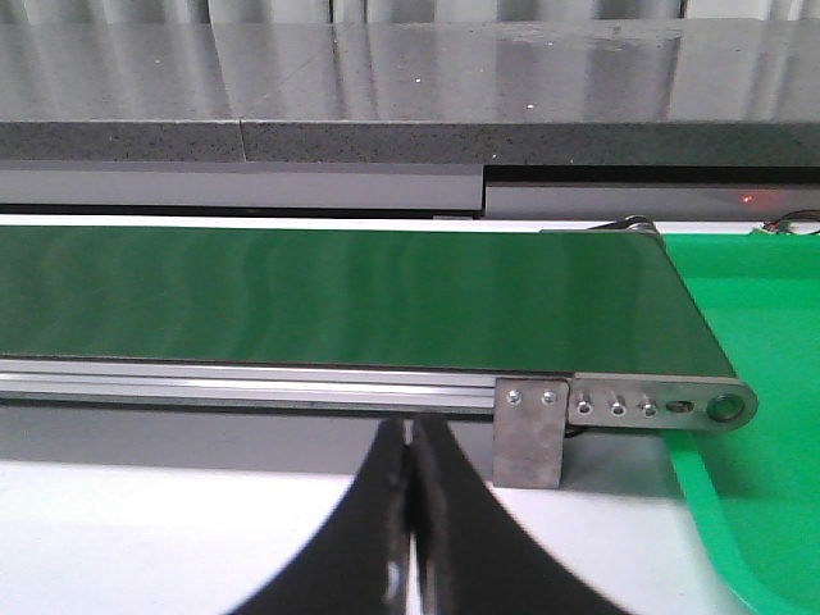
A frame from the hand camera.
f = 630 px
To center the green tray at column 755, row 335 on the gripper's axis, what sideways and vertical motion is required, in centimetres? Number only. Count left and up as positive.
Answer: -22.9, -10.6
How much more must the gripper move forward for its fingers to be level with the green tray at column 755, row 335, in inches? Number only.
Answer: 11.6
